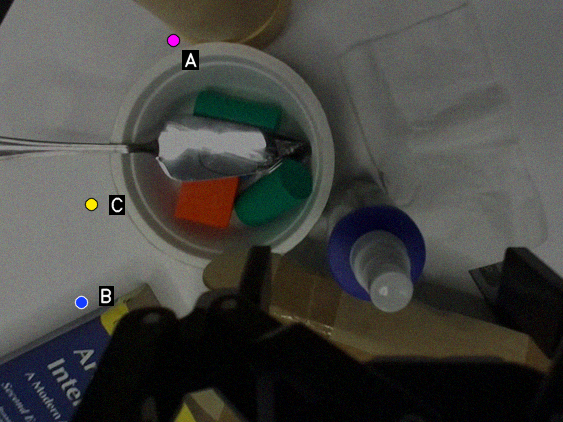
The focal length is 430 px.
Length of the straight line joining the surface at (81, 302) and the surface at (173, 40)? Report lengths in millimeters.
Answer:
239
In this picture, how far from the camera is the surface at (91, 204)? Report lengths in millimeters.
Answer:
374
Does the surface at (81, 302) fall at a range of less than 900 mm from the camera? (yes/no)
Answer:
Yes.
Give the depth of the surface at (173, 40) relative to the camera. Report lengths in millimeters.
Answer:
343
